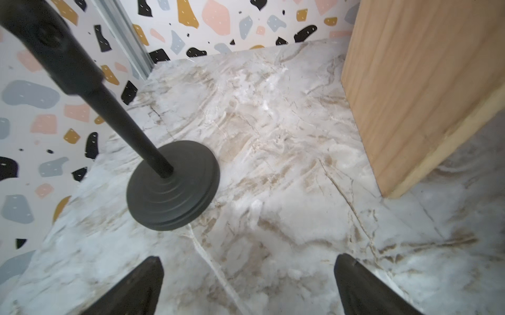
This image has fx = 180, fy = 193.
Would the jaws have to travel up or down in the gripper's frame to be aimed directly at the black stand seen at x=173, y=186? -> down
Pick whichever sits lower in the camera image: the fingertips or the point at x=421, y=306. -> the point at x=421, y=306
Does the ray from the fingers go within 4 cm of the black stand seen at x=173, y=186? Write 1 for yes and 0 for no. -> 0
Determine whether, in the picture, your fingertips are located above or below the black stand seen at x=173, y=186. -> below
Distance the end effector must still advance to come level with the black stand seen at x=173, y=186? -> 10.8 cm
